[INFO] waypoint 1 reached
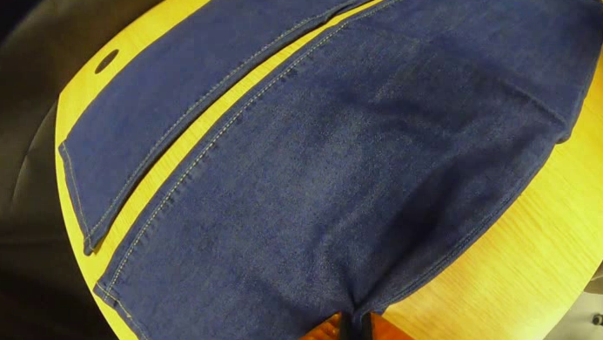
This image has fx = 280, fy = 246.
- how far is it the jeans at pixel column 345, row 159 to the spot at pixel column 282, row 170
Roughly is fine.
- It's about 4 centimetres.
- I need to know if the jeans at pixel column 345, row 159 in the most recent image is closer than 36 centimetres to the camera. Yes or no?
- Yes
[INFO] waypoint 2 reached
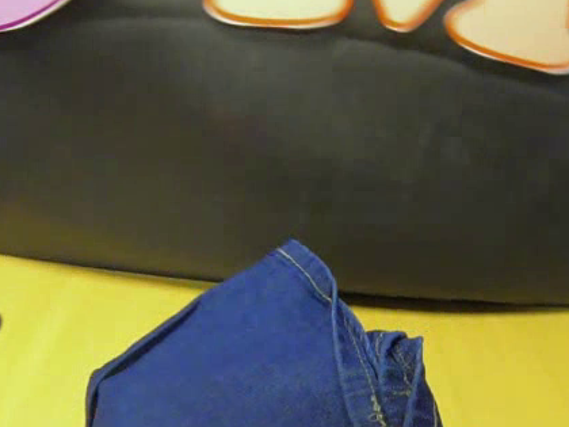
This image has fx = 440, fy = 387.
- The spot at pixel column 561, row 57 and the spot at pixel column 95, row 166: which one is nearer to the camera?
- Pretty sure it's the spot at pixel column 561, row 57.
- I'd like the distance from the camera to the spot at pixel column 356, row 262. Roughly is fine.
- Maybe 45 centimetres.
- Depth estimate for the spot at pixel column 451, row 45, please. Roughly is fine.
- That's 33 centimetres.
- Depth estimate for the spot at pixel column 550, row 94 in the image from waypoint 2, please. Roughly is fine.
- About 34 centimetres from the camera.
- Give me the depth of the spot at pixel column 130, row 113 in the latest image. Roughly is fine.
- That's 38 centimetres.
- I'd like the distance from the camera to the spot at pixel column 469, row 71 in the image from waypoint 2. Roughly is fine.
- I'd estimate 34 centimetres.
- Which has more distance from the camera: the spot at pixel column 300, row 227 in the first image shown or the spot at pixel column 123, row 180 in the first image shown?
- The spot at pixel column 123, row 180 in the first image shown, I'd say.
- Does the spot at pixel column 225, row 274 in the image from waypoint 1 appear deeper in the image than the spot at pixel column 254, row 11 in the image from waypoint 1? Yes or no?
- No
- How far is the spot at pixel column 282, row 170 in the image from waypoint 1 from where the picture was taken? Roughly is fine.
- Its depth is about 16 centimetres.
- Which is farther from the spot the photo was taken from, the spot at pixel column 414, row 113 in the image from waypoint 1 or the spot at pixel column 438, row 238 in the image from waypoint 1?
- The spot at pixel column 414, row 113 in the image from waypoint 1 is deeper.
